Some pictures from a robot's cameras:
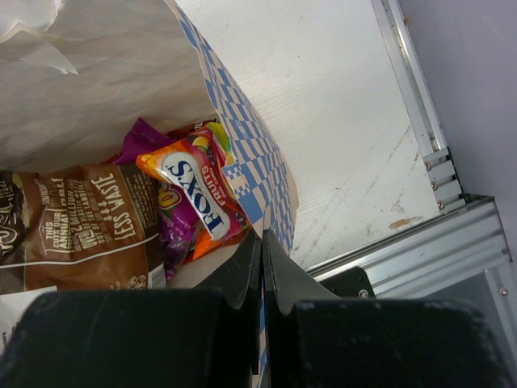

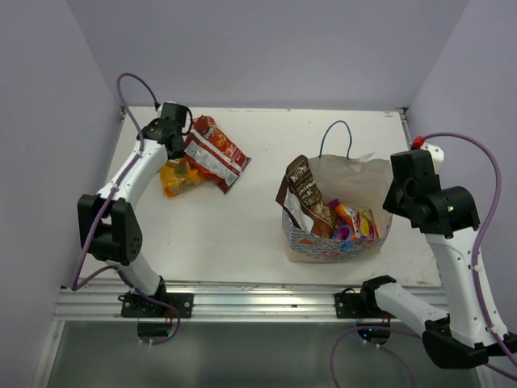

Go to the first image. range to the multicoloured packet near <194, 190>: 30.2 cm.
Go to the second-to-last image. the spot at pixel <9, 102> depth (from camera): 20.4 cm.
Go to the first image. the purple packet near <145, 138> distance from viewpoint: 34.0 cm.
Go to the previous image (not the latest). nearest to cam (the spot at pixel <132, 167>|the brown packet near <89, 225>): The brown packet near <89, 225>.
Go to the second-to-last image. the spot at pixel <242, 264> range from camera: 10.0 cm.
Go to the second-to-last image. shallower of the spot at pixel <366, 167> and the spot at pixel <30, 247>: The spot at pixel <30, 247>.
